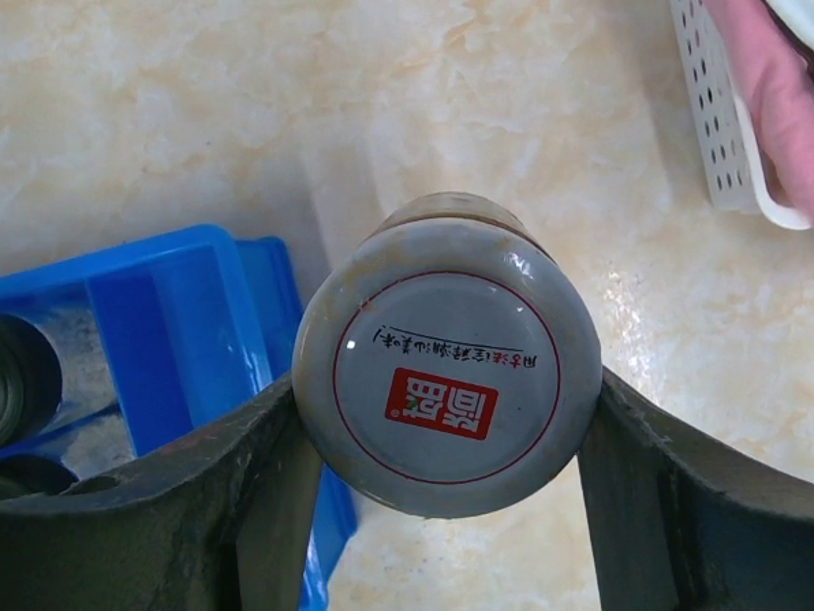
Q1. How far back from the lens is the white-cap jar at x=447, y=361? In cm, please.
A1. 11

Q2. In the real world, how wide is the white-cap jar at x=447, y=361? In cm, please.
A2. 6

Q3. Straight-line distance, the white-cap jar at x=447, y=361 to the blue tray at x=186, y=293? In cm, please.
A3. 30

